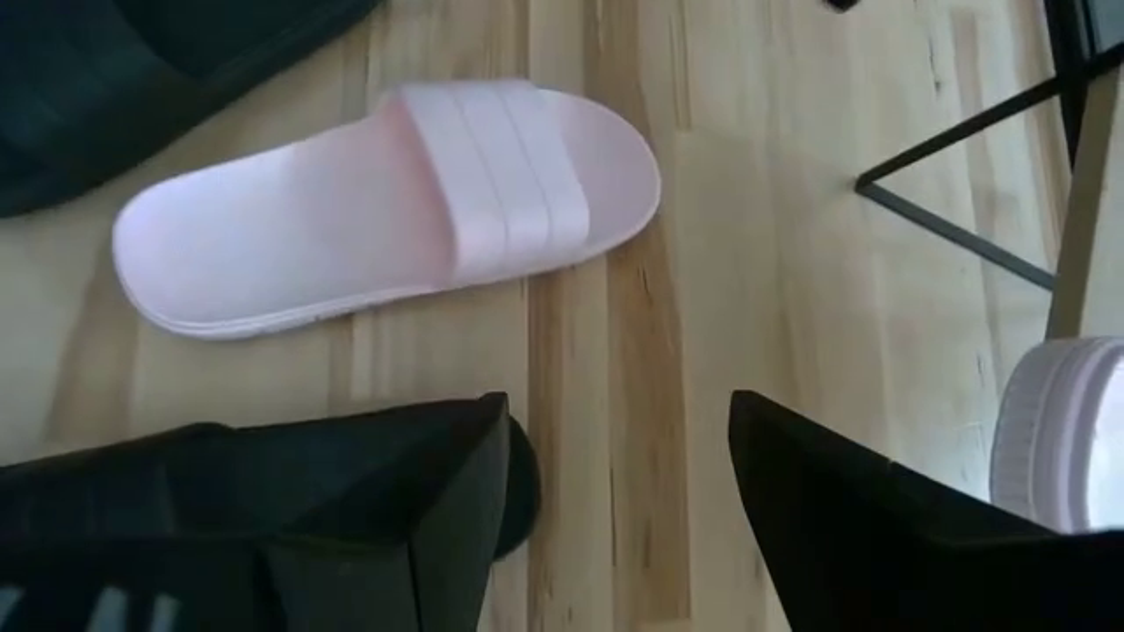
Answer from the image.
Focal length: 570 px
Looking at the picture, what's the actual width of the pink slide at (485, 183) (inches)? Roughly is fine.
4
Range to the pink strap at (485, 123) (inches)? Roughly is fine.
10
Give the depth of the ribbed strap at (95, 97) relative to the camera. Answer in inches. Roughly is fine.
9
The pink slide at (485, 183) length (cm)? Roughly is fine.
26
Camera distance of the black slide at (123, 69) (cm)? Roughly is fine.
23
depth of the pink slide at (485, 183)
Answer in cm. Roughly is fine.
25
